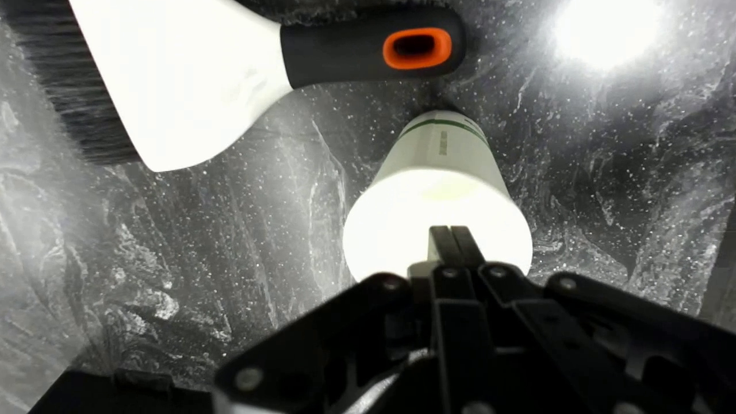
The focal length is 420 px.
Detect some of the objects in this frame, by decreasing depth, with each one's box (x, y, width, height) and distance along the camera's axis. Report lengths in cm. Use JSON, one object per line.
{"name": "white and black brush", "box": [0, 0, 466, 171], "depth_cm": 25.7}
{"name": "white paper cup", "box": [343, 111, 189, 170], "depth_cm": 17.8}

